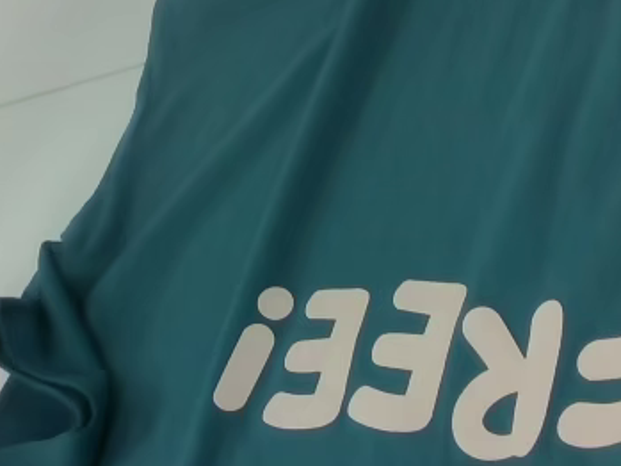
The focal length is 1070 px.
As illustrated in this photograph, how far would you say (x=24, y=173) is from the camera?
0.624 metres

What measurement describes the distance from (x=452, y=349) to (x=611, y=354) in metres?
0.054

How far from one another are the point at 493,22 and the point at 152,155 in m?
0.190

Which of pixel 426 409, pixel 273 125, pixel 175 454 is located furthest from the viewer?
pixel 273 125

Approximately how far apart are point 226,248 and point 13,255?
185 millimetres

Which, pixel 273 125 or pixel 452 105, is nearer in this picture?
pixel 452 105

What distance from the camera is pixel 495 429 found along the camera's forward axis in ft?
1.044

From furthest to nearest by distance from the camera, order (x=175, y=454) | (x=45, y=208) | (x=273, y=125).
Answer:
(x=45, y=208) → (x=273, y=125) → (x=175, y=454)

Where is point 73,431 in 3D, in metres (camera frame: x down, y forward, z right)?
(0.080, 0.430, -0.095)

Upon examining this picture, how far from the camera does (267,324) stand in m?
0.404

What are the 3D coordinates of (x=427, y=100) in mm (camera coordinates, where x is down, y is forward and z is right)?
(-50, 413, 45)

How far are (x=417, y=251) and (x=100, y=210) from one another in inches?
7.74

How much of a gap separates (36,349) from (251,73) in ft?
0.529

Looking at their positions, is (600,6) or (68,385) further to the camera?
(68,385)

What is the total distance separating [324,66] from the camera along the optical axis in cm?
45.3

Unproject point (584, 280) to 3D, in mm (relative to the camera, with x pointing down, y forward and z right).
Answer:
(14, 325, 81)

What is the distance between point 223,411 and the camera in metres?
0.394

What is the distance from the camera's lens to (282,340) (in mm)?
395

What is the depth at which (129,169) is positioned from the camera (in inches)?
20.76

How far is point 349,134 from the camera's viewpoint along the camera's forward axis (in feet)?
1.419

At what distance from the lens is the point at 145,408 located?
1.399 feet

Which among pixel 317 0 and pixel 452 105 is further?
pixel 317 0
